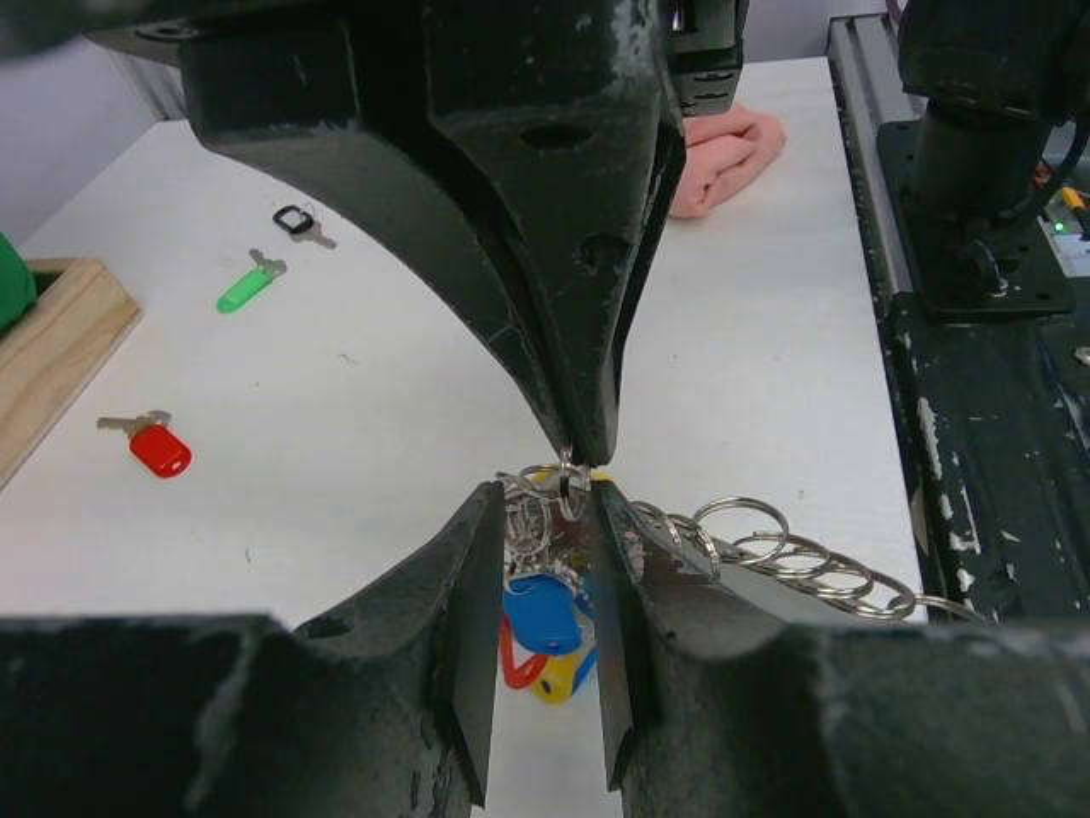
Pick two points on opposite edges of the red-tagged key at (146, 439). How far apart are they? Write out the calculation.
Real size ≈ 3.1 cm
Edge pixels: (134, 454), (168, 413)
Size in the image = sqrt((168 - 134)^2 + (454 - 413)^2) = 53 px
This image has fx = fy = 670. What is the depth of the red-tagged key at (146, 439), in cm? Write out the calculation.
Depth = focal length * real size / size in the image = 670 * 3.1 / 53 = 39.2 cm
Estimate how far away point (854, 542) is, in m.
0.28
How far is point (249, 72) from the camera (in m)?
0.07
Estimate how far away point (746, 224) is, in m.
0.43
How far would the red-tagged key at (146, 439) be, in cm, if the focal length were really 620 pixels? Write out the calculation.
Depth = focal length * real size / size in the image = 620 * 3.1 / 53 = 36.3 cm
